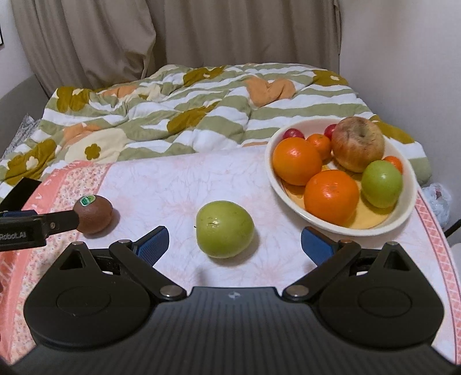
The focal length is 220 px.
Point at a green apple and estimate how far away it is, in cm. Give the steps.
Pixel: (224, 226)
Endpoints: (196, 229), (253, 229)
Size in the image = 253 - 196 = 57 px
True size ~ 5.1 cm
Depth = focal length * true size / size in the image = 220 * 5.1 / 57 = 19.7 cm
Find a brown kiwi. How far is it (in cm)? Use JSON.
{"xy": [93, 210], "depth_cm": 21.9}
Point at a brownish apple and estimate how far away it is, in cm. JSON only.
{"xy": [357, 140], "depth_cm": 21.8}
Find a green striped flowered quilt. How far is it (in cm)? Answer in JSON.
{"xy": [210, 120], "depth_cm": 63.3}
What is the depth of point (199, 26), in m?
1.067
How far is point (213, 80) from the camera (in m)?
0.968
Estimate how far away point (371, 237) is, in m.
0.193
